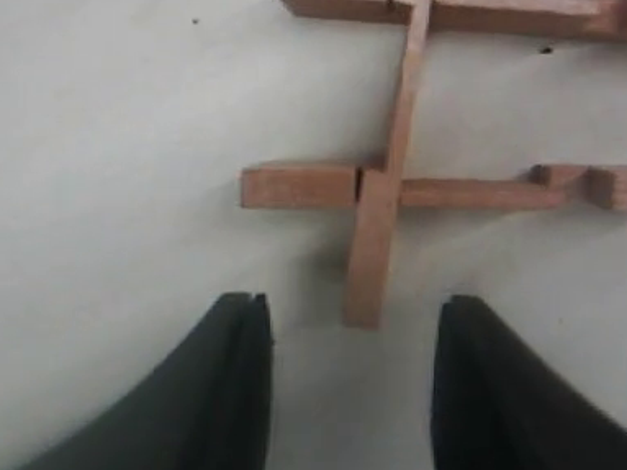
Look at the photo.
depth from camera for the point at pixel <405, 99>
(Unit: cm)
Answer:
12.3 cm
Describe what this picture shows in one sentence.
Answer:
Two dark gripper fingers reach over a pale surface where reddish-brown, notched bar-shaped pieces lie, some of them crossing.
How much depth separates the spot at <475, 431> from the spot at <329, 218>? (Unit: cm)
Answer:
5.6 cm
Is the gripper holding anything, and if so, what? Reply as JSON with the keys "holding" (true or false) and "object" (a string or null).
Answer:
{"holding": false, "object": null}
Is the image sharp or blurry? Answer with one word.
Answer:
Blurry
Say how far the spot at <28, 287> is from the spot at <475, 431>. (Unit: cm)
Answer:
9.6 cm
